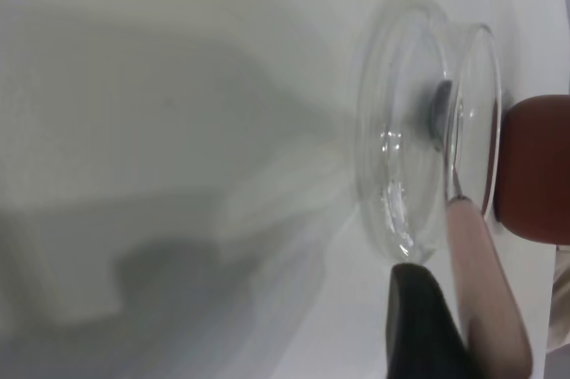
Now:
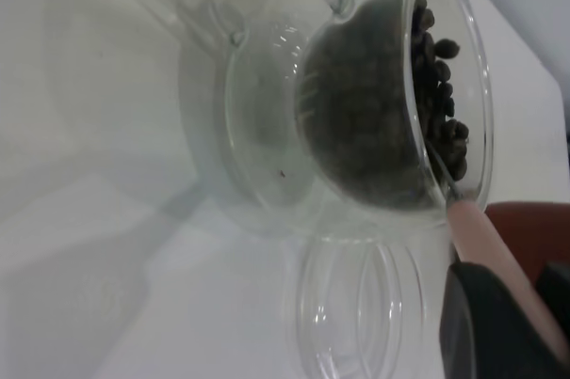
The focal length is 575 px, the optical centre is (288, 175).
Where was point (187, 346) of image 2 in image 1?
[256, 31]
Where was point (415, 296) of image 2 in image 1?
[463, 161]
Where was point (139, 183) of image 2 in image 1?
out of view
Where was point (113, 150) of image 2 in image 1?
out of view
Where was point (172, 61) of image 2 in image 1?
out of view
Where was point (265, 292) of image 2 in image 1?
[346, 34]
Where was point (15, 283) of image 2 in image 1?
out of view
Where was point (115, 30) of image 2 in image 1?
out of view
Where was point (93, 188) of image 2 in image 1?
out of view
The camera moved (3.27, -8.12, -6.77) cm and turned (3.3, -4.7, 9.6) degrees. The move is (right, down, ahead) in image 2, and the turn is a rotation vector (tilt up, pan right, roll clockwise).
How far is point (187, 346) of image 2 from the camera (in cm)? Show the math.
In image 1: (256, 31)
Lens distortion: small
With the camera's turn undone = (256, 31) rotated by (-3.3, 4.7, -9.6) degrees = (283, 69)
Disparity in y = 69 - 346 = -277 px
Pixels from centre = 69 - 175 = -106 px
Depth = (focal length * move down - pixels from centre * move ahead) / disparity = (575 * (-8.12) - (-106) * (-6.77)) / (-277) = (-4669 - 717.62) / (-277) = -5386.62 / (-277) = 19.4 cm
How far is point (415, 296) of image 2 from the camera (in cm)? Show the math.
In image 1: (463, 161)
Lens distortion: small
With the camera's turn undone = (463, 161) rotated by (-3.3, 4.7, -9.6) degrees = (513, 160)
Disparity in y = 160 - 296 = -136 px
Pixels from centre = 160 - 175 = -15 px
Depth = (focal length * move down - pixels from centre * move ahead) / disparity = (575 * (-8.12) - (-15) * (-6.77)) / (-136) = (-4669 - 101.55) / (-136) = -4770.55 / (-136) = 35.1 cm
